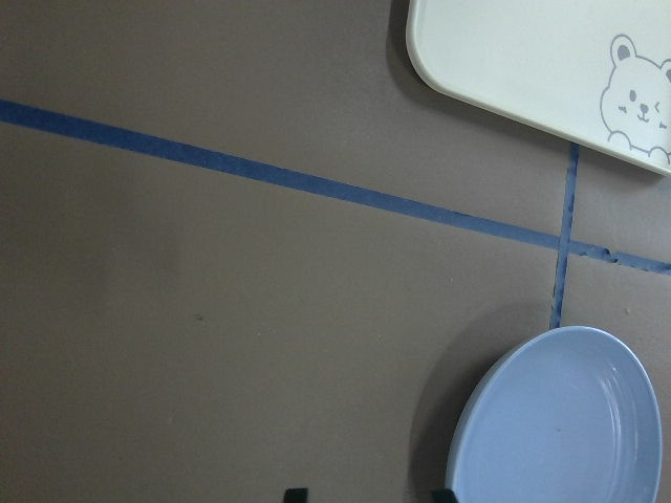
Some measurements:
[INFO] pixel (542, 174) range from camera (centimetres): 35
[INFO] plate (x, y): (567, 418)
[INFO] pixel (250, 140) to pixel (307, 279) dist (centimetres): 8
